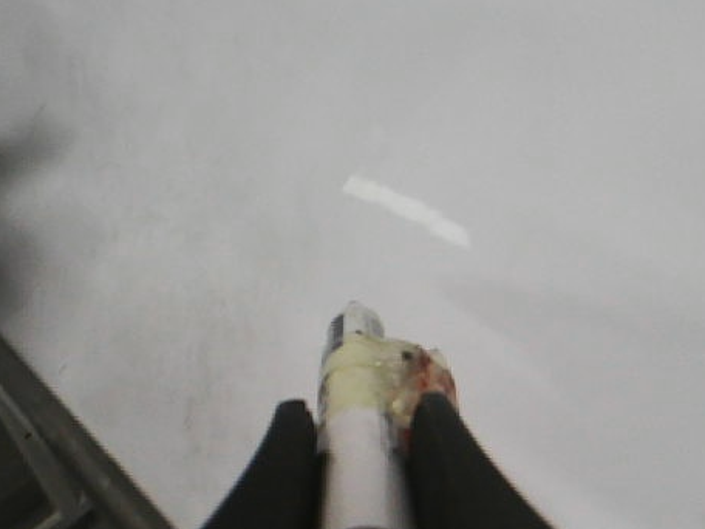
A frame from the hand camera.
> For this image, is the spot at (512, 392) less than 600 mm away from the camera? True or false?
true
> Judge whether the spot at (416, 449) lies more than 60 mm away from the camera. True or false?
true
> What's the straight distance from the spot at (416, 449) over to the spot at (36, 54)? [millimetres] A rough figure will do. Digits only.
446
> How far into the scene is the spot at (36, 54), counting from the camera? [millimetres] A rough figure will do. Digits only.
466
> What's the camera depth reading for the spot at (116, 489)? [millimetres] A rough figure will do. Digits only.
365
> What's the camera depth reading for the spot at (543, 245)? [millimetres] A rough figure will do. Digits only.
240
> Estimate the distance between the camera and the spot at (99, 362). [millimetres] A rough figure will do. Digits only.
388
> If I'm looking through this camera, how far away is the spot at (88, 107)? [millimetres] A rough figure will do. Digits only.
423
